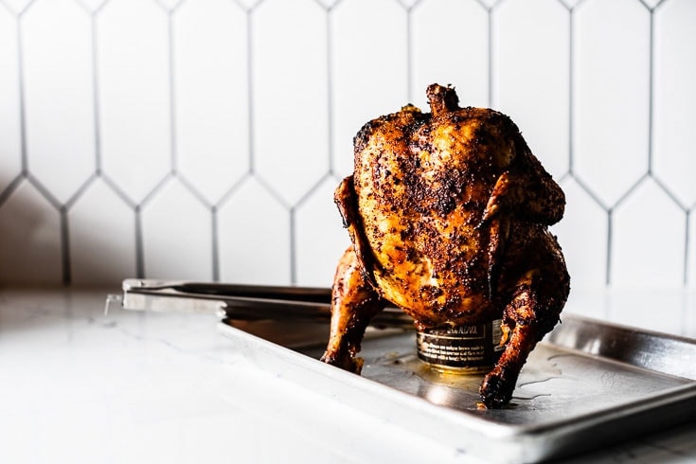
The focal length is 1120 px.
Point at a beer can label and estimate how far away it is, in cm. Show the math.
Pixel: (461, 346)
Opposite edges: (418, 349), (503, 346)
Size in pixels = √((503 − 418)² + (349 − 346)²) = 85 px
Real size ≈ 6.5 cm
Depth = focal length × real size / size in pixels = 1120 × 6.5 / 85 = 85.6 cm
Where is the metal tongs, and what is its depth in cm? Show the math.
Pixel: (241, 301)
Opposite edges: (108, 295), (412, 321)
Size in pixels = √((412 − 108)² + (321 − 295)²) = 305 px
Real size ≈ 25.9 cm
Depth = focal length × real size / size in pixels = 1120 × 25.9 / 305 = 95.1 cm
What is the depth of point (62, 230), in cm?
126.4
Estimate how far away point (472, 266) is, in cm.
77.6
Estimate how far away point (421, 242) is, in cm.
79.0
